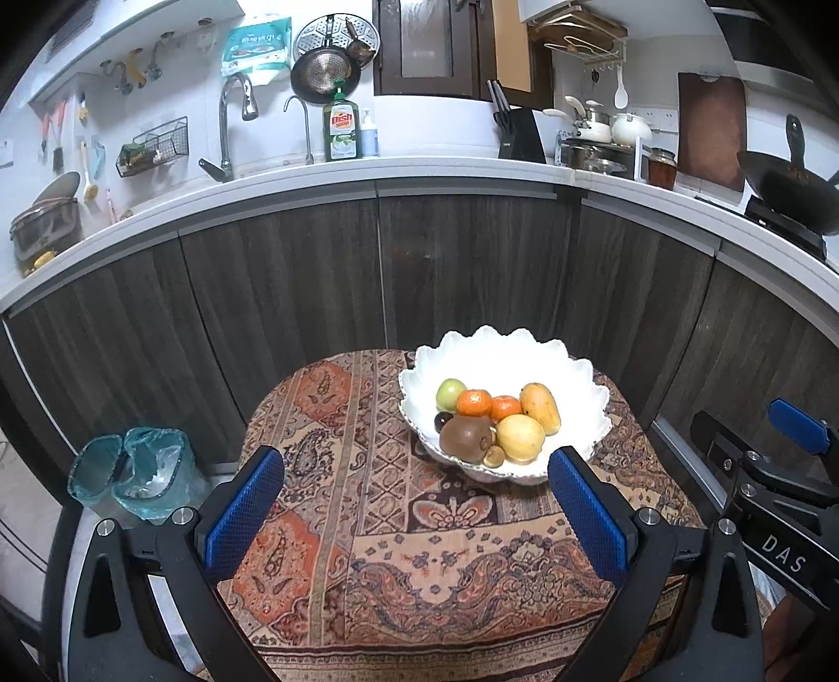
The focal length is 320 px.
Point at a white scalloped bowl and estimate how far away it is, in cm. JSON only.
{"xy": [572, 389], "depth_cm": 43.5}
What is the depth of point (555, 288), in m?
0.744
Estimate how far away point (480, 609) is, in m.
0.231
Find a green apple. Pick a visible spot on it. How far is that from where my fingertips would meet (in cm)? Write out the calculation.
Where the fingertips would meet: pixel (415, 441), depth ≈ 13.1 cm
Green apple: pixel (450, 394), depth ≈ 42.3 cm
Forward = object depth − fingertip depth = 42.3 − 13.1 = 29.2 cm
Right of the fingertips ≈ 4.5 cm
Down from the fingertips ≈ 1.4 cm
Distance = √(forward² + right² + down²) = √(29.2² + 4.5² + 1.4²) = 29.6 cm
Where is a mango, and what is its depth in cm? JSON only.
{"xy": [540, 408], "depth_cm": 39.8}
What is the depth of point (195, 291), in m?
0.536
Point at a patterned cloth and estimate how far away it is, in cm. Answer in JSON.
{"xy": [399, 535], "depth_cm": 30.4}
